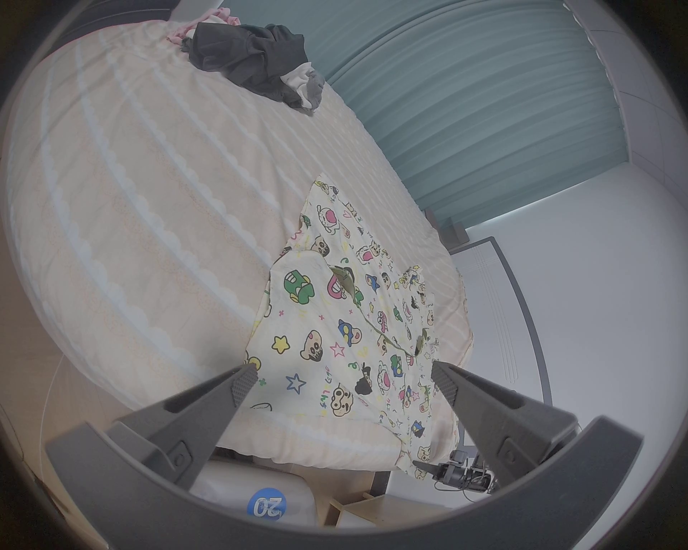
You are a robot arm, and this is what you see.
Let me know the depth of pixel (436, 141). Report lengths in mm. No need to be exact.
Maybe 1157 millimeters.
From where the camera stands, is pixel (391, 148) or pixel (348, 231) closer?
That would be pixel (348, 231).
Along the viewing direction, how far away is pixel (507, 292) in mm? No need to be exact.
Roughly 919 millimeters from the viewpoint.
Please tell me the depth of pixel (379, 324) as seen from the camera. Report lengths in mm. No need to be exact.
About 374 millimeters from the camera.
What's the distance from my viewpoint to pixel (434, 132) in mm? No need to be exact.
Roughly 1117 millimeters.
